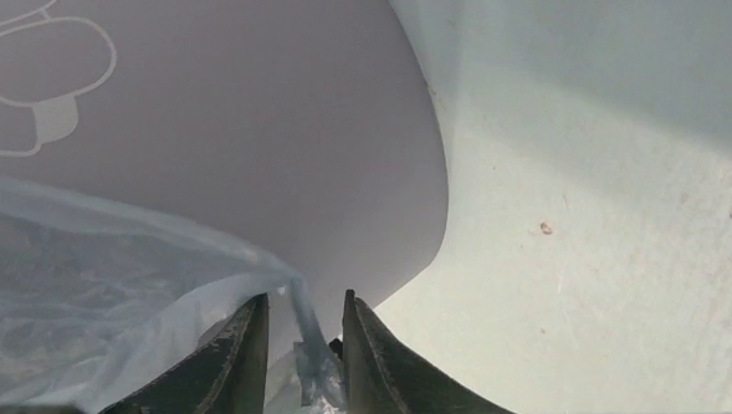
Question: What distance is there between the bag near (3, 280) and the spot at pixel (119, 203) (centimeters)? Reply in plain English.
Answer: 3.2 cm or so.

Question: What distance is there between the spot at pixel (592, 261) and the spot at pixel (445, 297) (centimeters)? Reply in plain English.
Answer: 9.6 cm or so.

Question: What distance is there between the spot at pixel (287, 410) and the spot at pixel (272, 241) (centimeters)? Reply in plain English.
Answer: 5.0 cm or so.

Question: What distance is there between the spot at pixel (311, 399) and the spot at pixel (471, 331) (centimeters)? Reply in plain English.
Answer: 11.0 cm or so.

Question: Relative to the camera, is the bag near (3, 280) nearer than the spot at pixel (445, 297)? Answer yes or no.
Answer: yes

Question: is the camera less than 8 cm away from the spot at pixel (287, 410)
Answer yes or no.
Answer: no

